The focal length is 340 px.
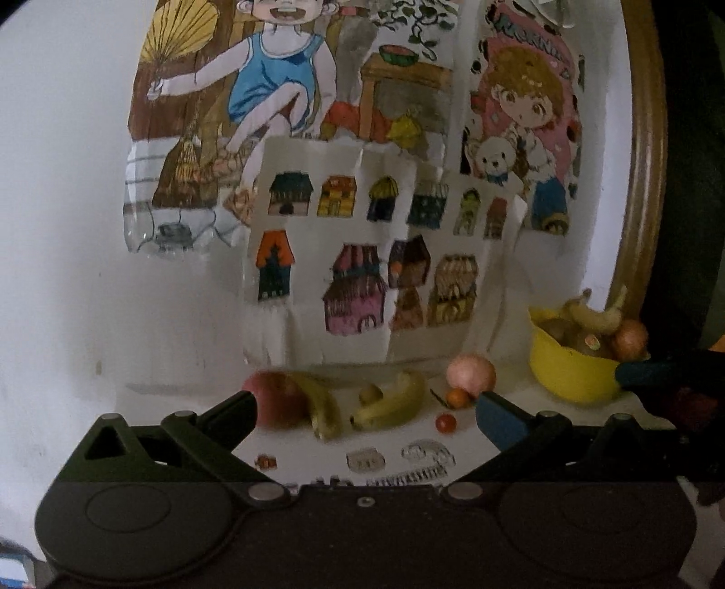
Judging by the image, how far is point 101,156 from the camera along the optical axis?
254 millimetres

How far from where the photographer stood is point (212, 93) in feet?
0.90

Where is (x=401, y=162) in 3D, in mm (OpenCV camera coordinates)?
(42, -174, 367)

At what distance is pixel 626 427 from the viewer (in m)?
0.08

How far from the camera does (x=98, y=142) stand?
9.69 inches

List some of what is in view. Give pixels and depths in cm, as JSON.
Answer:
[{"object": "white table", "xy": [453, 446], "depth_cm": 35.5}, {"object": "small orange fruit", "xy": [458, 398], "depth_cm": 41.5}, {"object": "tiny red cherry tomato", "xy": [445, 422], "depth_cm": 37.2}, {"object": "greenish banana", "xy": [323, 410], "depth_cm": 35.8}, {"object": "red apple", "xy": [277, 399], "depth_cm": 33.5}, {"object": "pale pink-orange round fruit", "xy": [470, 374], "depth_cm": 42.1}]

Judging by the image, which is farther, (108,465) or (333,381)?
(333,381)

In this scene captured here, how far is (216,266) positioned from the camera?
34.9 centimetres

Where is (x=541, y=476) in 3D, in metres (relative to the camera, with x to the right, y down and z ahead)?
(0.039, 0.036, 0.061)

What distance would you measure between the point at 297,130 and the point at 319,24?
139 mm

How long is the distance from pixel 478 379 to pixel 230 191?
0.37 m

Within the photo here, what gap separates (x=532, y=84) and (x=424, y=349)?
0.44m

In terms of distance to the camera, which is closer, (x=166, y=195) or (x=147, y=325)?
(x=166, y=195)

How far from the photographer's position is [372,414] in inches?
14.33

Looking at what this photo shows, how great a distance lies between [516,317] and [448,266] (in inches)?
7.02

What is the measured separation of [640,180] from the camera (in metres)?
0.41

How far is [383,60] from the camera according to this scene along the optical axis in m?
0.32
